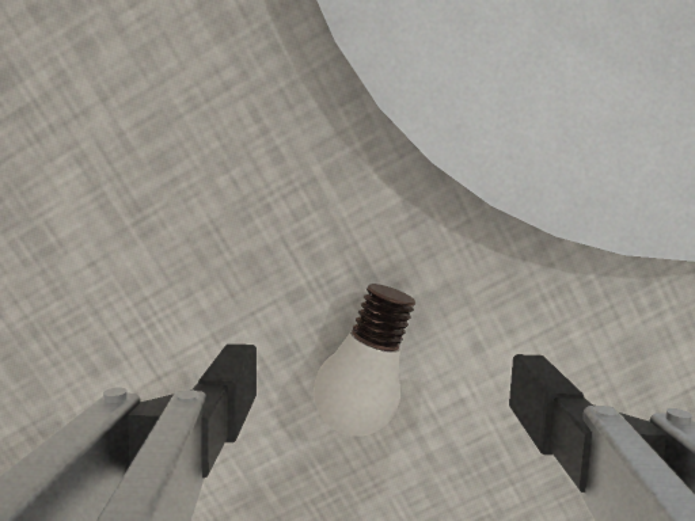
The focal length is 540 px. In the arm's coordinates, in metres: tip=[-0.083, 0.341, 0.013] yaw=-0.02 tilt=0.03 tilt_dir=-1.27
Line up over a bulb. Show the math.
Bulb: pixel (365, 367)
Going straight down, the gripper lands at: (380, 355)
Gap right in the image ≈ -0.004 m
Gap up in the image ≈ -0.003 m
Image right, in the arm's axes = (cos(yaw), sin(yaw)) = (cos(-0.02), sin(-0.02)) = (1.000, -0.020)
Image up, in the arm's axes = (-sin(yaw), cos(yaw)) = (0.020, 1.000)
Move = gap right * image right + gap up * image up = -0.004 * (1.000, -0.020) + (-0.003) * (0.020, 1.000) = (-0.004, -0.003) m
New position = tip + move = (-0.083, 0.341) + (-0.004, -0.003) = (-0.087, 0.338) m
Distance to move = sqrt((-0.004)^2 + (-0.003)^2) = 0.005 m
Lined up before moving (within 0.02 m)? 0.005 < 0.02, so yes
